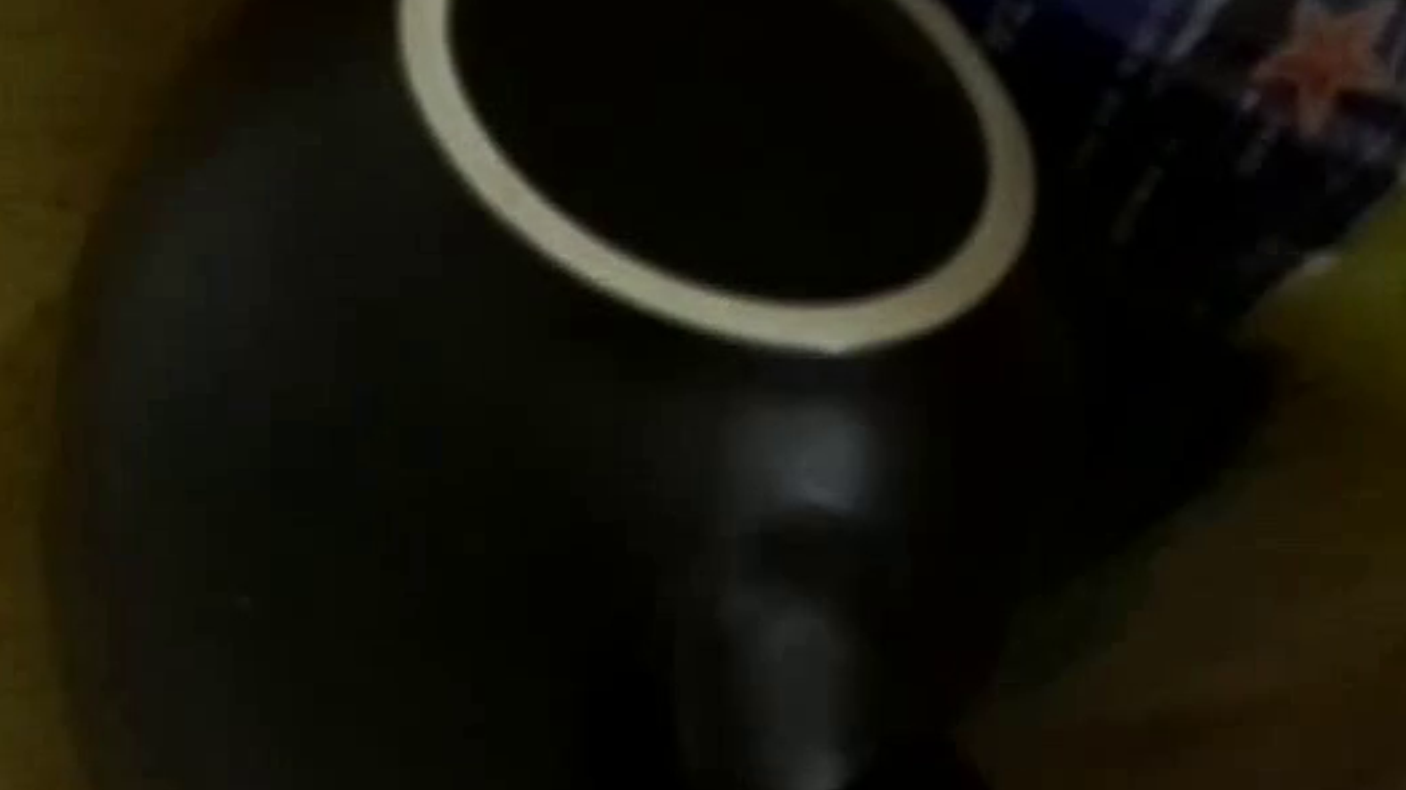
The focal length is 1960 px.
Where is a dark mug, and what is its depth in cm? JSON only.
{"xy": [561, 362], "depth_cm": 16.0}
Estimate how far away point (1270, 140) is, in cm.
19.9
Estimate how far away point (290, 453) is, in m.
0.170
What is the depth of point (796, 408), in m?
0.159
